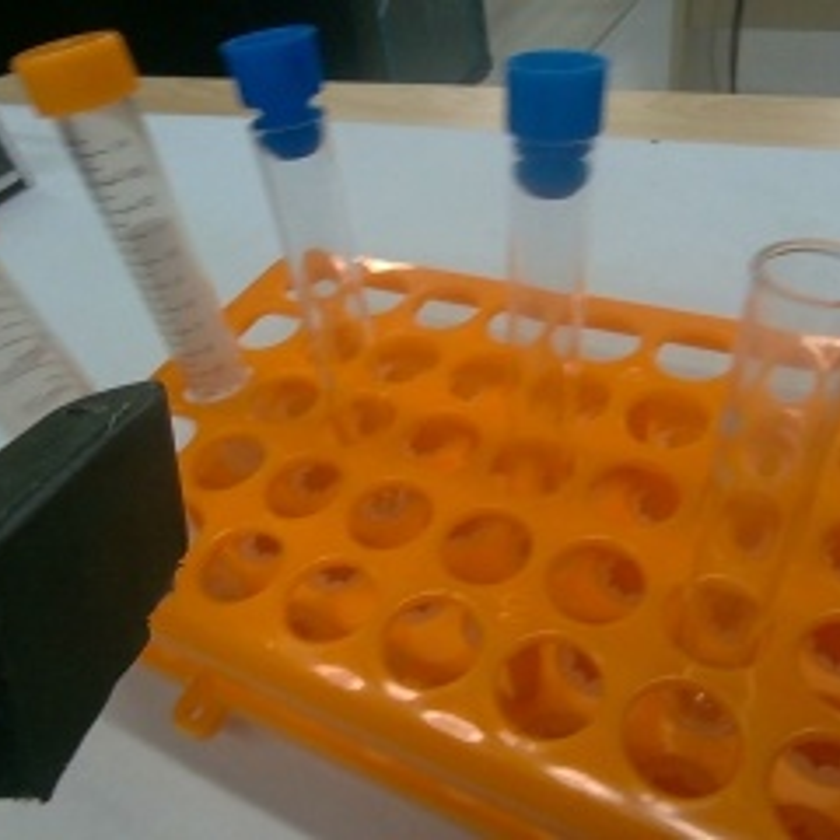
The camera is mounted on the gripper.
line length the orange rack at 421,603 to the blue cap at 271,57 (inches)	4.0
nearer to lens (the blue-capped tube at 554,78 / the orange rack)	blue-capped tube
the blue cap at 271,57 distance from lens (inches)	5.2
